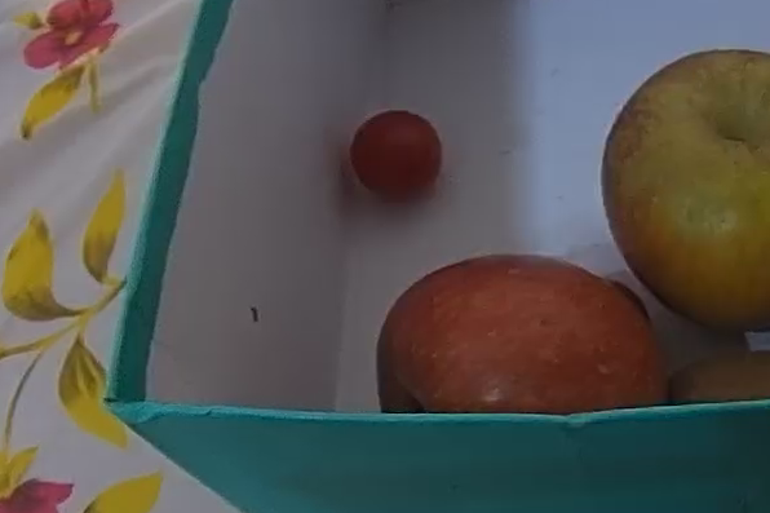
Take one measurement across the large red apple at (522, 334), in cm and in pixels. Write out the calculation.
Real size ≈ 5.9 cm
Endpoints: (380, 334), (653, 334)
Size in pixels = 653 − 380 = 273 px
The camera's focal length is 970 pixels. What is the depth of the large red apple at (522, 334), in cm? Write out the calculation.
Depth = focal length × real size ÷ size in pixels = 970 × 5.9 ÷ 273 = 21.0 cm
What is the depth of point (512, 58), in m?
0.313
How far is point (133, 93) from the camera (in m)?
0.339
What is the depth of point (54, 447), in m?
0.278
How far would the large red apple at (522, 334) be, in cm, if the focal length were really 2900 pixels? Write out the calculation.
Depth = focal length × real size ÷ size in pixels = 2900 × 5.9 ÷ 273 = 62.7 cm
